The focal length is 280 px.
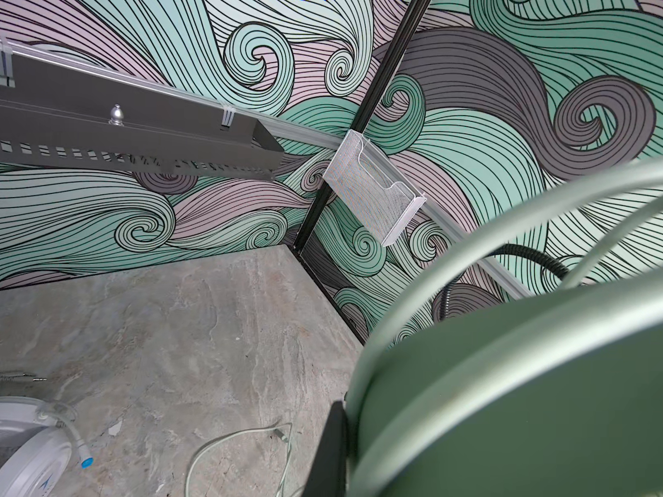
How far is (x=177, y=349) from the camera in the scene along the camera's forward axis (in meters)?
0.595

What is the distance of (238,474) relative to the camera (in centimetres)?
48.7

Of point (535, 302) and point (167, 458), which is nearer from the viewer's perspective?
point (535, 302)

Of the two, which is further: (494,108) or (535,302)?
(494,108)

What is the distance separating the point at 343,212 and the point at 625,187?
866 mm

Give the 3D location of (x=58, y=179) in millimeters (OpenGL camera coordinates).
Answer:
(-460, 109, -510)

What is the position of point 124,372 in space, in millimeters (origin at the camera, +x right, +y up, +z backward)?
(-372, -211, -527)

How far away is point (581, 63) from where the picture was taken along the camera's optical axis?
0.499 m

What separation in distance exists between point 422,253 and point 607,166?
1.335 ft

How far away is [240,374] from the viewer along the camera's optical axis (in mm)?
612

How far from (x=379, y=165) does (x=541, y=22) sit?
1.366 ft

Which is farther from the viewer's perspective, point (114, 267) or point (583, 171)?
point (114, 267)

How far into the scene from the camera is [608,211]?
1.622 ft

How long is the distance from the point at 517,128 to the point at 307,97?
479 mm

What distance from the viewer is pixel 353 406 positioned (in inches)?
3.28

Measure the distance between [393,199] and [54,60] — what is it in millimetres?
604

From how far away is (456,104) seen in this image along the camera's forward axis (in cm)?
65.5

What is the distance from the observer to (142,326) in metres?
0.598

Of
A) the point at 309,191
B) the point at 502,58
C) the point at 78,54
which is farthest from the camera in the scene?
the point at 309,191

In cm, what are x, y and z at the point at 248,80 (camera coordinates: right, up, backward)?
(-16.4, 31.2, -57.9)

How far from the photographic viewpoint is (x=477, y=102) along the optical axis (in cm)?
62.4

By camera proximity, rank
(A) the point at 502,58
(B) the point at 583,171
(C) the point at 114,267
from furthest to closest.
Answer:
(C) the point at 114,267 → (A) the point at 502,58 → (B) the point at 583,171

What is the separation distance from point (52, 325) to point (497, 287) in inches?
35.52
